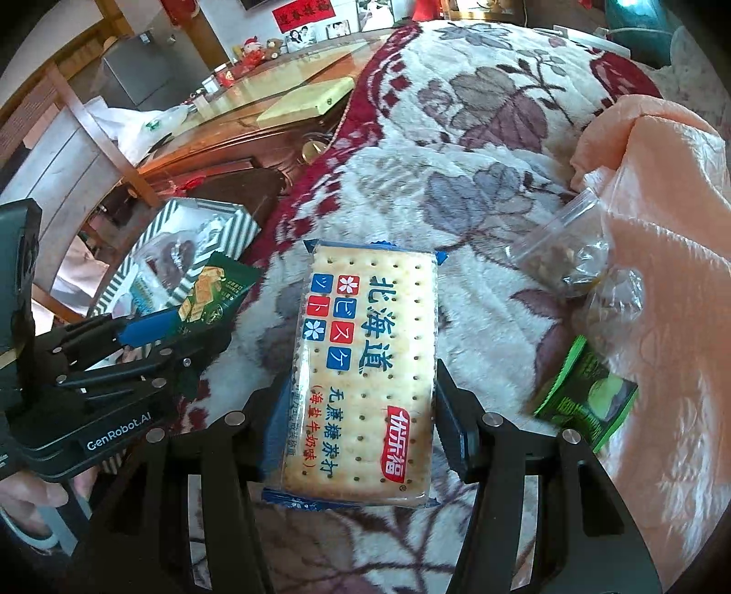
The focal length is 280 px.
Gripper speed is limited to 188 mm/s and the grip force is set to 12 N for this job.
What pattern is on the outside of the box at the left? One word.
Stripes
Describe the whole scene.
A black gripper is positioned around a pack of crackers above a patterned blanket, with other small snack packets nearby. A second black gripper arm, held by a person, is at the left holding a green packet near a striped box. A wooden desk and chair are in the background, and peach-coloured fabric lies on the right.
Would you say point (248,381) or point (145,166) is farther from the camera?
Point (145,166).
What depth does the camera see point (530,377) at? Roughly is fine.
15 cm.
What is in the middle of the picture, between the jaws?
A pack of crackers
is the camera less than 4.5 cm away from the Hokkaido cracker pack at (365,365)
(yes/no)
No.
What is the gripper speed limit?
The gripper speed limit is 188 mm/s.
